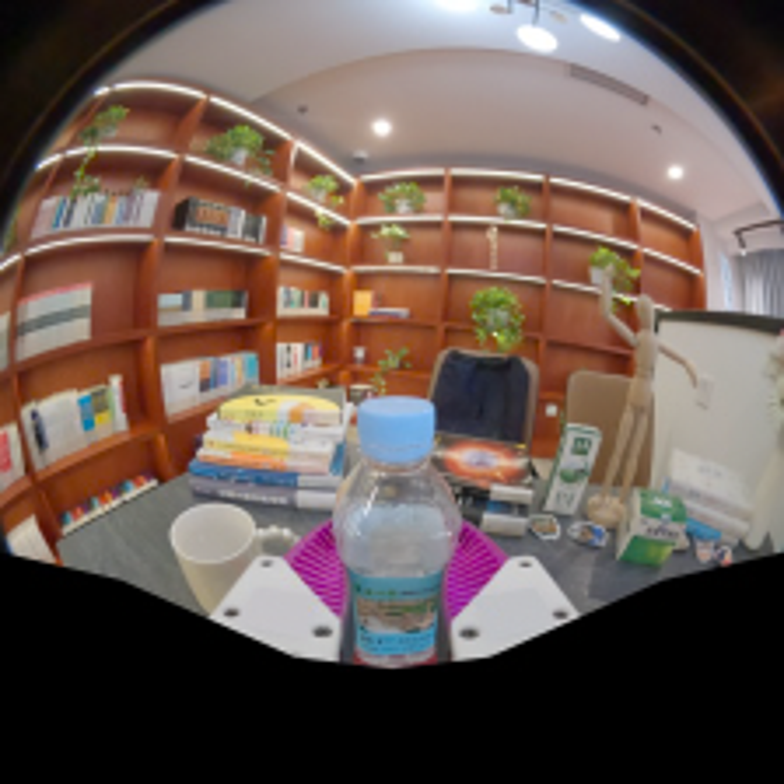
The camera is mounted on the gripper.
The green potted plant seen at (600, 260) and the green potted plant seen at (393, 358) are 1.776 m apart.
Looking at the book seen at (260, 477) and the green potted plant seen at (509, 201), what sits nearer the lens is the book.
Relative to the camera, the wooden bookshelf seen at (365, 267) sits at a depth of 2.312 m.
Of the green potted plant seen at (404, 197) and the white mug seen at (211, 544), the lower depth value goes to the white mug.
